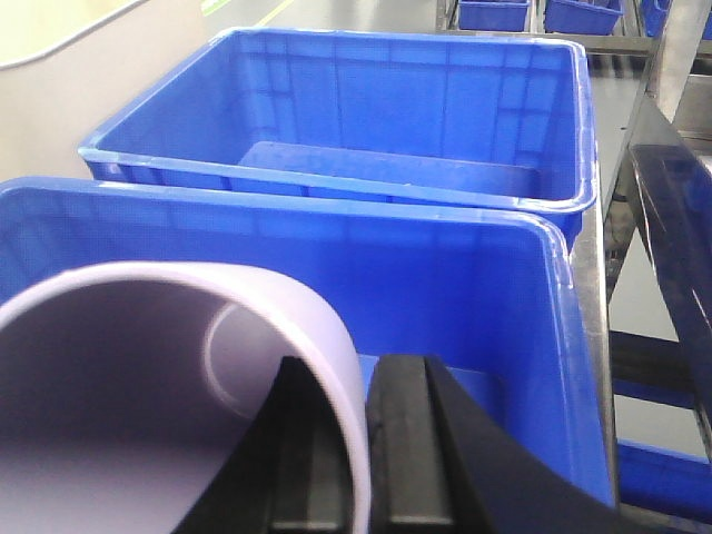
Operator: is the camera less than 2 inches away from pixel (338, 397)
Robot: no
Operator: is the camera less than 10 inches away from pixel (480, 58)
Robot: no
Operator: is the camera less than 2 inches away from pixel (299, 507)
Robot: no
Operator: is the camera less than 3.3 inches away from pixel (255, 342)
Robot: no
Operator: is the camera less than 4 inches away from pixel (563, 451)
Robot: no
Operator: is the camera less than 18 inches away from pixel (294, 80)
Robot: no
